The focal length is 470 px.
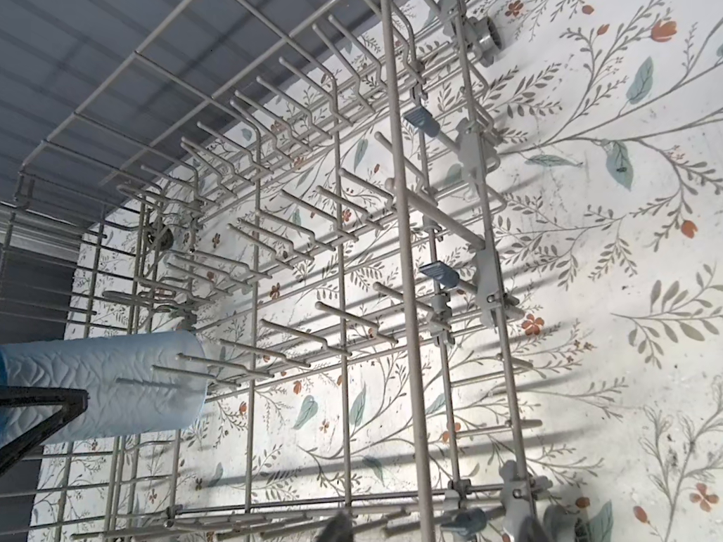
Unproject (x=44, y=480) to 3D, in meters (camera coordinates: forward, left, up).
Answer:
(0.740, 0.435, -0.276)

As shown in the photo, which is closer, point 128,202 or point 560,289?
point 560,289

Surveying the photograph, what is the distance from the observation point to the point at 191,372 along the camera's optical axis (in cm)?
42.0

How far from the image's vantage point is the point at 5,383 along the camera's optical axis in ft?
1.15

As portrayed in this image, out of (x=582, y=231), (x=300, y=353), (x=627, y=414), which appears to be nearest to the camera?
(x=627, y=414)

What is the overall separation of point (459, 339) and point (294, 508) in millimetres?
198

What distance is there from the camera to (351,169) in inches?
18.32

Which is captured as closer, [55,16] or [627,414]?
[627,414]

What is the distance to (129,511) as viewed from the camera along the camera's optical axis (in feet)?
1.84

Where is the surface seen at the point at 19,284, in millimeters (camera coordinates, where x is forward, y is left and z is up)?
(890, 561, -21)

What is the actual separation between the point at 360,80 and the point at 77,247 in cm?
71.9

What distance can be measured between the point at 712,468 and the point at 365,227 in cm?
30.0

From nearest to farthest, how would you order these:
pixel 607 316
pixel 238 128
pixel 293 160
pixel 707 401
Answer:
pixel 707 401 → pixel 607 316 → pixel 293 160 → pixel 238 128

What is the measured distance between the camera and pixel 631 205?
27.5cm

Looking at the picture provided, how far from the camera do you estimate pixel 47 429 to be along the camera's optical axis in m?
0.35

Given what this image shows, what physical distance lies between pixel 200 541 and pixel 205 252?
11.63 inches

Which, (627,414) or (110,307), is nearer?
(627,414)

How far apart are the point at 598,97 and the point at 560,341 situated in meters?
0.16

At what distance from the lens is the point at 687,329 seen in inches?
9.36

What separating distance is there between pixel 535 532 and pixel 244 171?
54.3 centimetres

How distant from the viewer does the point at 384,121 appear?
450 millimetres

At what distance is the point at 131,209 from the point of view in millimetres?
782

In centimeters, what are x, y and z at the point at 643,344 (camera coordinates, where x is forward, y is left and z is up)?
(25.2, -16.3, -4.0)
